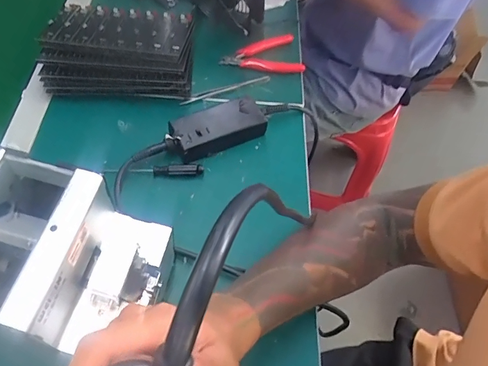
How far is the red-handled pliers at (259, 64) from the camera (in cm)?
57.6
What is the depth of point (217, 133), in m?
0.479
